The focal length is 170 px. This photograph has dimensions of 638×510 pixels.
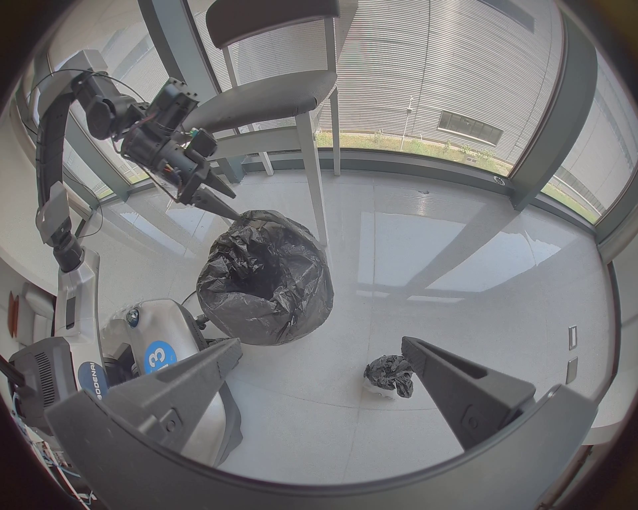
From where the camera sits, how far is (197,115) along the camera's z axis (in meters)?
0.24

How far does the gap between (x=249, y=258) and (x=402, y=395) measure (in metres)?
0.41

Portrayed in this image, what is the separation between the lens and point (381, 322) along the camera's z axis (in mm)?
457

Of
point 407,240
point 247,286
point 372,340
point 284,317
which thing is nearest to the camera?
point 284,317

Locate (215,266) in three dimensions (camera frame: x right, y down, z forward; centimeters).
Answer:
(-19.6, 2.2, 29.9)

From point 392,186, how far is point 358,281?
45.9 centimetres

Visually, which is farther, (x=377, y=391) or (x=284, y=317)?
(x=377, y=391)

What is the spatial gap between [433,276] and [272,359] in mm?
560

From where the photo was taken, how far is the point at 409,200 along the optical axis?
25.11 inches

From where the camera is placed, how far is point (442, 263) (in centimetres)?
50.3

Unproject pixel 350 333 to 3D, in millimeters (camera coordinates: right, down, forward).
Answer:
(94, 222, 457)

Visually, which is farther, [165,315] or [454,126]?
[454,126]

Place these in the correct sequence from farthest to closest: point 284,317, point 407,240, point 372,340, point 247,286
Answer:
point 407,240 → point 372,340 → point 247,286 → point 284,317

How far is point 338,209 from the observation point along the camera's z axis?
0.66 m

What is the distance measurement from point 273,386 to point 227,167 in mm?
917

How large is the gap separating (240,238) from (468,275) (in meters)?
0.69

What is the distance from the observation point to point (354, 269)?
1.776ft

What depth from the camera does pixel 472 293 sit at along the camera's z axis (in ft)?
1.44

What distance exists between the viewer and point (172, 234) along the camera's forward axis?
714 millimetres

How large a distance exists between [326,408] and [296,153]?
1.01 m

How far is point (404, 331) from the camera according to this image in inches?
17.07

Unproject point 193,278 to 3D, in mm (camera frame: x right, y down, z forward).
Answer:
(-495, 92, 588)
